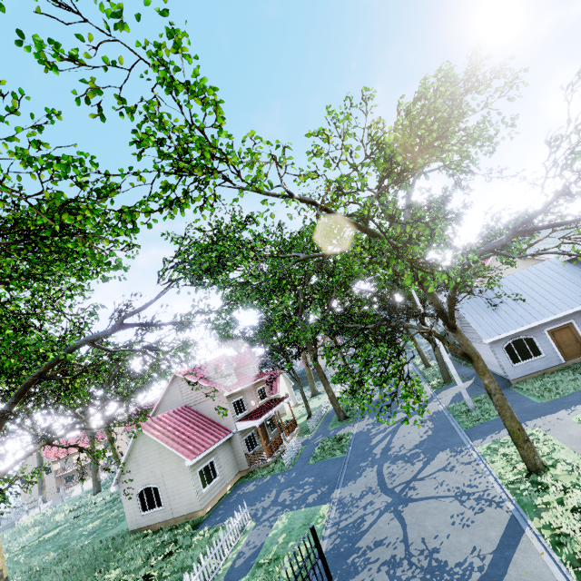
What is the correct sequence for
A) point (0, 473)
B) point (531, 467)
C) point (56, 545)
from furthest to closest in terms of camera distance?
1. point (56, 545)
2. point (0, 473)
3. point (531, 467)

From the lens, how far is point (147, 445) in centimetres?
1980

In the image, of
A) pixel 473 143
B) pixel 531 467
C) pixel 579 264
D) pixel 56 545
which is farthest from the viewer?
pixel 56 545

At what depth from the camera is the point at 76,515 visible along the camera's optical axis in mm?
32125

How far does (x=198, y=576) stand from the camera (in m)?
11.1

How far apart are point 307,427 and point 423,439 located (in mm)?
15525

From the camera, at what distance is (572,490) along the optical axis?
9000mm

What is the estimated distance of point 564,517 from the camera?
27.0 feet

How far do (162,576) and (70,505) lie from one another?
3727 cm

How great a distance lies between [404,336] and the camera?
33.9 ft

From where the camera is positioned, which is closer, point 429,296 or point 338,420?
point 429,296

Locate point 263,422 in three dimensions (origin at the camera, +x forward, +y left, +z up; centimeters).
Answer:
(2756, 254, -1253)

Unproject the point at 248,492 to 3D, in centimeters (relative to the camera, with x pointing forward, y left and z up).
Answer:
(1884, 274, -1310)

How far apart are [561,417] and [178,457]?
69.1ft

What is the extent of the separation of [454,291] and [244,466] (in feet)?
68.4

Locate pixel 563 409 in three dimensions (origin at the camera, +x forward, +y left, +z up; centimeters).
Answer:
(1362, -1279, -560)

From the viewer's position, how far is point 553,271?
814 inches

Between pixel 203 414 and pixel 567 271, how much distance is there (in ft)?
95.6

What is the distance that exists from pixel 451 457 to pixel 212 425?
16858mm

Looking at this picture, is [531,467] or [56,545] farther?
[56,545]

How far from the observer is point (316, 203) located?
8.77 metres

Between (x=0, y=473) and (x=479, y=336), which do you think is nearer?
(x=0, y=473)

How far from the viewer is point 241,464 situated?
2280cm
